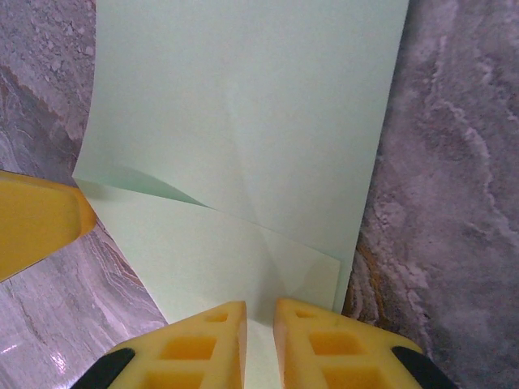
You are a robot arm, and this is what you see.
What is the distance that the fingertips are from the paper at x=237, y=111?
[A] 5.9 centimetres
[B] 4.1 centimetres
[A] 5.9 centimetres
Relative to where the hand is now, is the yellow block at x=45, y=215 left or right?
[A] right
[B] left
[B] left
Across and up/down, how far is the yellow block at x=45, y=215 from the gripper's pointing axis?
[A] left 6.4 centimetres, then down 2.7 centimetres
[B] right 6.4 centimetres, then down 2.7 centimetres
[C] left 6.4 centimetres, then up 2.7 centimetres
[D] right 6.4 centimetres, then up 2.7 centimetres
[C] left 6.4 centimetres, then up 2.7 centimetres
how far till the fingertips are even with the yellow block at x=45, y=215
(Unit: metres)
0.012 metres
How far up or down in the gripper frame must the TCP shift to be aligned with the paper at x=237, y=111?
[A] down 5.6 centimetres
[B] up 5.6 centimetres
[B] up 5.6 centimetres
